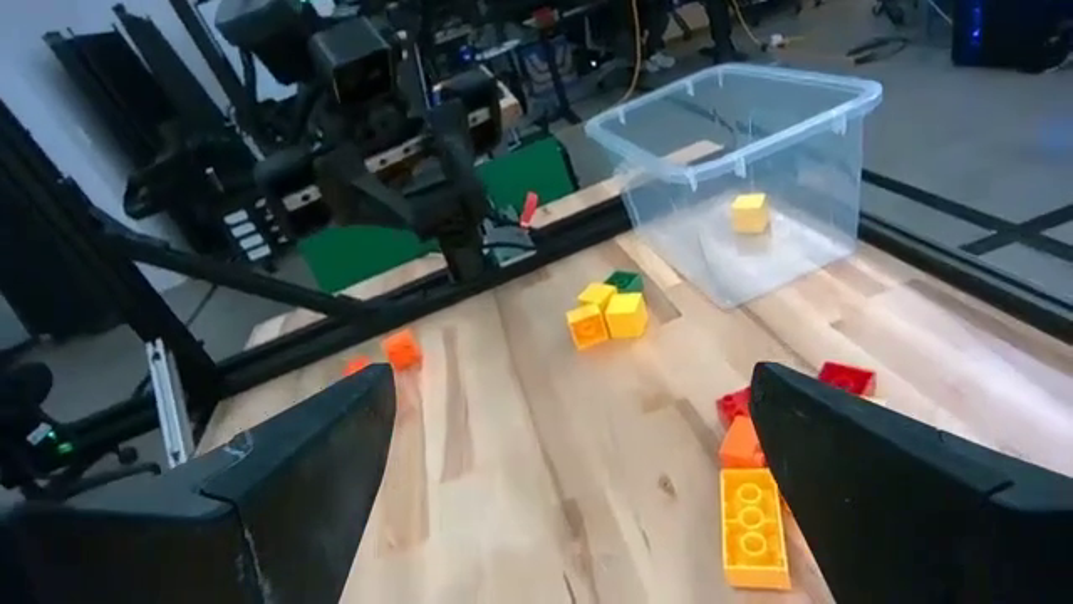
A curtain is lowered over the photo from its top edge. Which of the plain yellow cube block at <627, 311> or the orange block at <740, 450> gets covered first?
the plain yellow cube block
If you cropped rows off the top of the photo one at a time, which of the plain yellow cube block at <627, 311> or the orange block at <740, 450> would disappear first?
the plain yellow cube block
